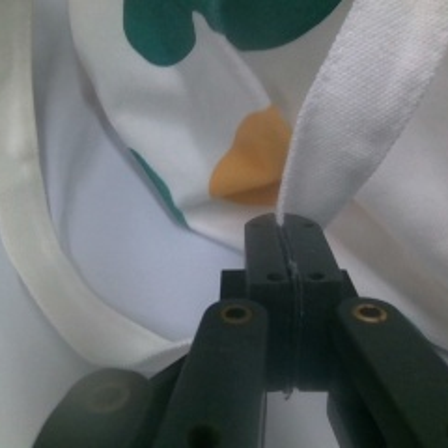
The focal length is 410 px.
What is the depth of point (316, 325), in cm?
8.0
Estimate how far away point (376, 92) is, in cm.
9.1
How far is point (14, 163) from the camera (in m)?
0.205
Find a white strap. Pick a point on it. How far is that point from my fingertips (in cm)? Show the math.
Where the fingertips would meet: at (275, 254), depth ≈ 11.2 cm
White strap: at (396, 32), depth ≈ 8.6 cm
Ahead = object depth - fingertip depth = 8.6 - 11.2 = -2.6 cm
Right of the fingertips ≈ 2.4 cm
Down from the fingertips ≈ -4.9 cm
Total distance = sqrt(ahead^2 + right^2 + down^2) = sqrt((-2.6)^2 + 2.4^2 + (-4.9)^2) = 6.0 cm
